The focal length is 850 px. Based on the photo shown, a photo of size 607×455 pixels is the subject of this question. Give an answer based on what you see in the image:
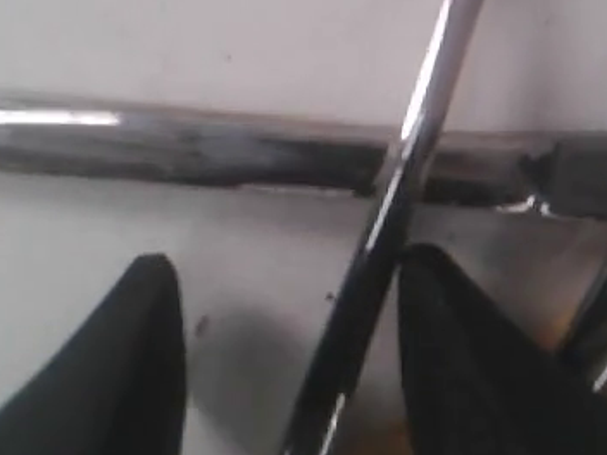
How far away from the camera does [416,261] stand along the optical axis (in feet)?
0.393

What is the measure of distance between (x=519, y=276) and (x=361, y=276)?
0.024 meters

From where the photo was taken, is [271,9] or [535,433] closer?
[535,433]

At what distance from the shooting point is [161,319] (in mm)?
108

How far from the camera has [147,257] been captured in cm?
12.9

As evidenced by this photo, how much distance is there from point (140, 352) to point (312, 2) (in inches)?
2.41

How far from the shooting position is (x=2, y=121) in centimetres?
12.7

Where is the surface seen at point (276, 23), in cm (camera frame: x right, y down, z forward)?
(-0.4, -3.2, 12.9)

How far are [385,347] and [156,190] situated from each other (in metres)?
0.042

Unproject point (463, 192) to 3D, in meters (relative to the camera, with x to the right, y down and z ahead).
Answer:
(0.023, -0.005, 0.126)

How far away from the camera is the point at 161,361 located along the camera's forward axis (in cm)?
10.4

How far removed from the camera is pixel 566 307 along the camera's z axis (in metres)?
0.130

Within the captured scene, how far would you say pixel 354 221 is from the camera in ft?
0.428

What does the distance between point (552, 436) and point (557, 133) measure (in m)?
0.060

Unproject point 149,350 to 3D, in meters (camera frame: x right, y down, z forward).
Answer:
(-0.018, 0.014, 0.099)

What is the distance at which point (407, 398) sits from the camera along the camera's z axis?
103mm

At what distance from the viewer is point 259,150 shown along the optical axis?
12.6 cm

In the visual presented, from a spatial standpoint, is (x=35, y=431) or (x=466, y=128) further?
(x=466, y=128)

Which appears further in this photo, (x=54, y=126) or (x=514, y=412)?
(x=54, y=126)

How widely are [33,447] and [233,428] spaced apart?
2.27 inches

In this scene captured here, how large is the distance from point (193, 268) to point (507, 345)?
55 millimetres
